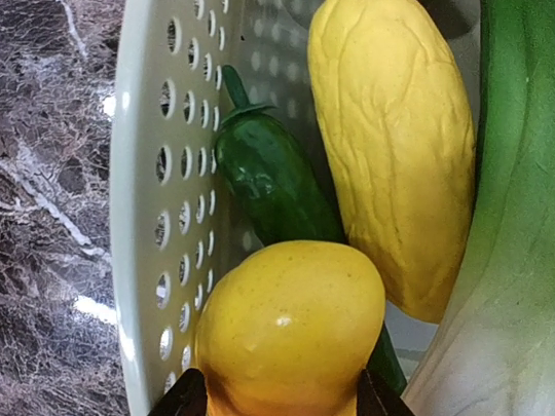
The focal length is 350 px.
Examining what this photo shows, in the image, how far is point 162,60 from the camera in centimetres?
6.8

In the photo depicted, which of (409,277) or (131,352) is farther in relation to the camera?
(409,277)

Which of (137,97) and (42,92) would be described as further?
(42,92)

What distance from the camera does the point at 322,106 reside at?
0.10 meters

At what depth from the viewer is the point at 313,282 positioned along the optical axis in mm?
82

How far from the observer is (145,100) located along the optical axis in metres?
0.06

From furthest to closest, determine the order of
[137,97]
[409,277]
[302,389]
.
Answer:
[409,277], [302,389], [137,97]

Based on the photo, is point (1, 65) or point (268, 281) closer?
point (268, 281)

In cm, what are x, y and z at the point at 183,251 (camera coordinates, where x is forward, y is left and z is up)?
(9.3, 2.6, -1.2)

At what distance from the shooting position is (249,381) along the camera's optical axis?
8.1cm

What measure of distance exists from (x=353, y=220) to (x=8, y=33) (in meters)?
0.20

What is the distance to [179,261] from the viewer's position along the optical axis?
91mm

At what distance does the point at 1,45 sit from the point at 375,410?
22.9 centimetres

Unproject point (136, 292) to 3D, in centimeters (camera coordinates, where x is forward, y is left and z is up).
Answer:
(6.6, 2.8, -1.7)

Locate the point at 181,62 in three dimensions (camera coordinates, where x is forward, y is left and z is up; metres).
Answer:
(0.078, 0.023, 0.035)

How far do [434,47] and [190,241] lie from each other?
0.293 ft

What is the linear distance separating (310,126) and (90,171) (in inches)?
3.95

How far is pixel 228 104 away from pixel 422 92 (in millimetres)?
70

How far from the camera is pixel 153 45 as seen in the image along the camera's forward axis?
0.06m

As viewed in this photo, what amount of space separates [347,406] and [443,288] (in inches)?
1.87

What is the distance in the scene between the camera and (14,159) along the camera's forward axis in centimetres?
14.5

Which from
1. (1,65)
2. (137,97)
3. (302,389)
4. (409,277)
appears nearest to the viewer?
(137,97)

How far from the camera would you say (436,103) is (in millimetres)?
86
